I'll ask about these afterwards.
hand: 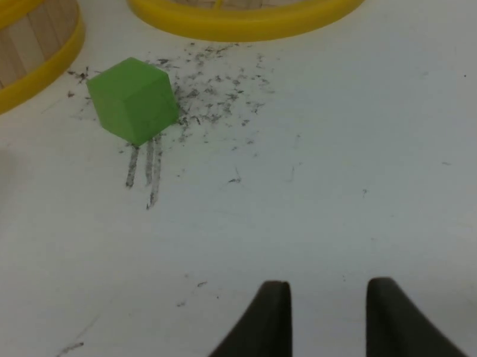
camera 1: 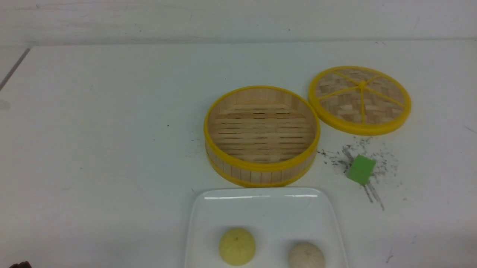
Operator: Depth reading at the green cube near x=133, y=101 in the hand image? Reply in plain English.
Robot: 31.6 centimetres, roughly.
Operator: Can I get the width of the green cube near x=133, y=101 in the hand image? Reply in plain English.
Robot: 5.1 centimetres or so.
